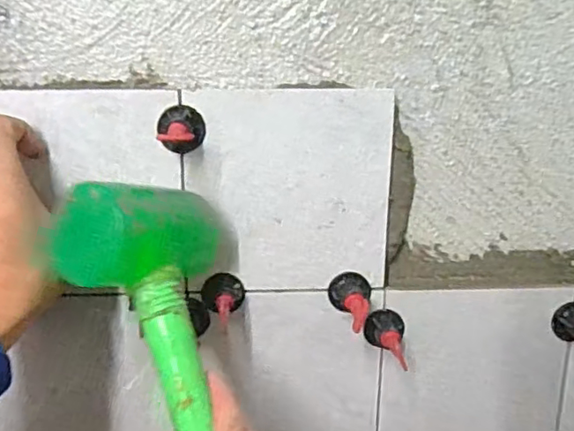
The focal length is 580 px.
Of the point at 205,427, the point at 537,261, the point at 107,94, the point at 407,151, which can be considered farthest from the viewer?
the point at 537,261

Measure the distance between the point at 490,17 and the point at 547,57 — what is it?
0.052 m

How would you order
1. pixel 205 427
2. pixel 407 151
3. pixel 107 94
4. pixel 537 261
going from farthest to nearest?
pixel 537 261, pixel 407 151, pixel 107 94, pixel 205 427

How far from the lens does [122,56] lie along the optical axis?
0.399m

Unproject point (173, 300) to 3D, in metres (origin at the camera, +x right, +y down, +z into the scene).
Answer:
(-0.068, 0.050, 0.339)

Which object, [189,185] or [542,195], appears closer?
[189,185]

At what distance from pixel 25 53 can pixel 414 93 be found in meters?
0.280

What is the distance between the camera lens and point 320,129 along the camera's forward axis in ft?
1.340

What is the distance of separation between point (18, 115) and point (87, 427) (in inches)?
9.81

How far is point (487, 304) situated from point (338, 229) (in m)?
0.132

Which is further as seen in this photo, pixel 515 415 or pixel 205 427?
pixel 515 415

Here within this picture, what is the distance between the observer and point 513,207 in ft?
1.505

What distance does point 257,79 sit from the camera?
0.413m

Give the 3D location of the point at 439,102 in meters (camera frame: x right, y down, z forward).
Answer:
(0.112, -0.084, 0.432)

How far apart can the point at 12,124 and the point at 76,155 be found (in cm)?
5.2

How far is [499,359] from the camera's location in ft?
1.543

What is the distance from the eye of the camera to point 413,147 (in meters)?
0.438

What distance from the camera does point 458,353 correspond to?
46.5cm

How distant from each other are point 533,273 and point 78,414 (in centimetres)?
38.4

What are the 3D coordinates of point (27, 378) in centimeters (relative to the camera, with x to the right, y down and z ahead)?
(-20.0, 12.6, 43.5)

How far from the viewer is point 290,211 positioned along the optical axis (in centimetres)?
42.1

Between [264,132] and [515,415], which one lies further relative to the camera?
[515,415]

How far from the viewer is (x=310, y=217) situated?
0.425 m
